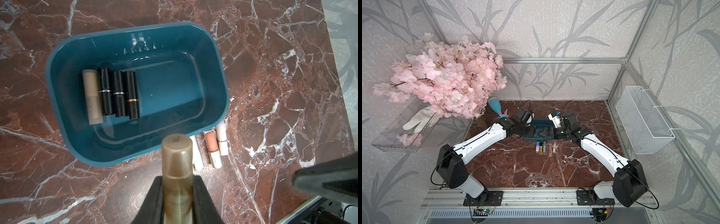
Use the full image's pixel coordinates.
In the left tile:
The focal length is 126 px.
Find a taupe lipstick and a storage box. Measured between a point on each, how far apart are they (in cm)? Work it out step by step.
Taupe lipstick: pixel (177, 155), depth ≈ 7.0 cm
Storage box: pixel (50, 81), depth ≈ 15.5 cm
Difference across the image ≈ 16.7 cm
Depth difference = 15.5 - 7.0 = 8.5 cm
Total distance = √(difference across the image² + depth difference²) = √(16.7² + 8.5²) = 18.7 cm
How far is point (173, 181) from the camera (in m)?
0.074
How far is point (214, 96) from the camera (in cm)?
24.3
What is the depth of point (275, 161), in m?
0.320
